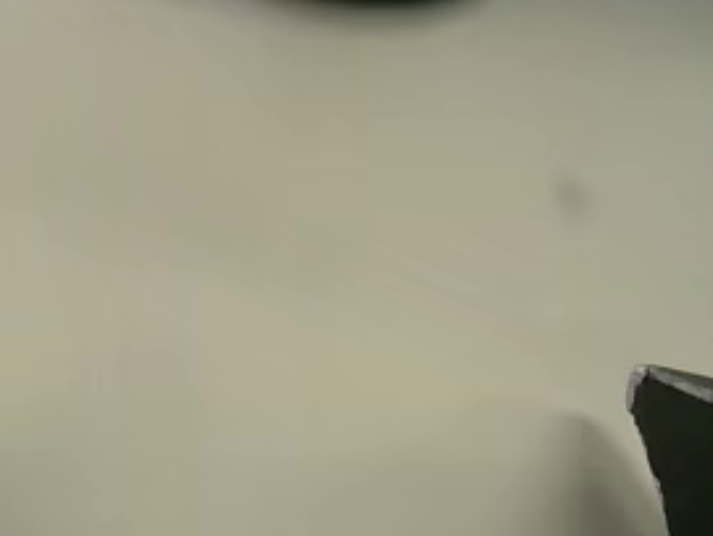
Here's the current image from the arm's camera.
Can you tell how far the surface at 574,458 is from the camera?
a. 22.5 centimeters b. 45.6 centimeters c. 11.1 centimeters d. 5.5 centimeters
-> c
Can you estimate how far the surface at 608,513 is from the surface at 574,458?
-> 0.7 centimeters
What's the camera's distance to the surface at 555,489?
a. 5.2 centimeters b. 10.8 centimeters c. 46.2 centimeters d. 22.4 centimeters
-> b
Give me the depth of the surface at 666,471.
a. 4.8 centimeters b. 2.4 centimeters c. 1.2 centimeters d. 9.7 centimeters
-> d
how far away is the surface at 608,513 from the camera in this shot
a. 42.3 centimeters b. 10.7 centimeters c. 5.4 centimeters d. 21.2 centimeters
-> b
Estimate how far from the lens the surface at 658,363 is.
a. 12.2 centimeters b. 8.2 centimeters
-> a
